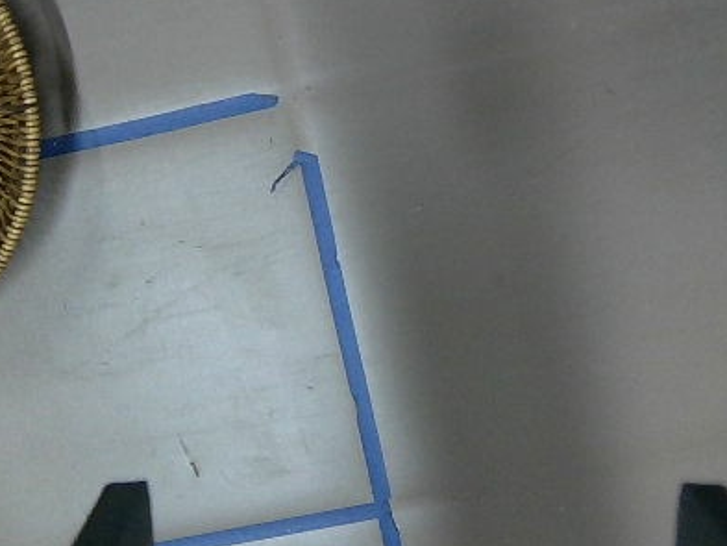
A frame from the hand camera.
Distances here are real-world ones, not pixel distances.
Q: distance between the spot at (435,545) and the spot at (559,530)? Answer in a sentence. The distance of the spot at (435,545) from the spot at (559,530) is about 0.069 m.
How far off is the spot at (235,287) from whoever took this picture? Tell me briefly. The depth of the spot at (235,287) is 0.463 m.
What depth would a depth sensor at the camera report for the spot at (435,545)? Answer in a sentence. The spot at (435,545) lies at roughly 0.494 m from the camera.
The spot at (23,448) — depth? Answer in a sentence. The distance between the camera and the spot at (23,448) comes out to 0.483 m.
